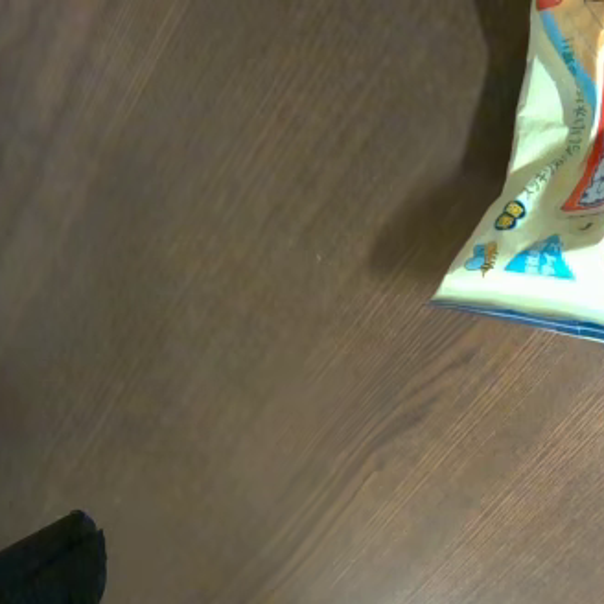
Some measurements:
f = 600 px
To centre the cream-and-yellow printed snack bag @ (579,264), which direction would be counterproductive to pan, left or right? Answer in JSON.
Answer:
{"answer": "left"}
Because of the cream-and-yellow printed snack bag @ (579,264), which side of the frame is the safe lane, left or right? Answer in JSON.
Answer:
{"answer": "left"}
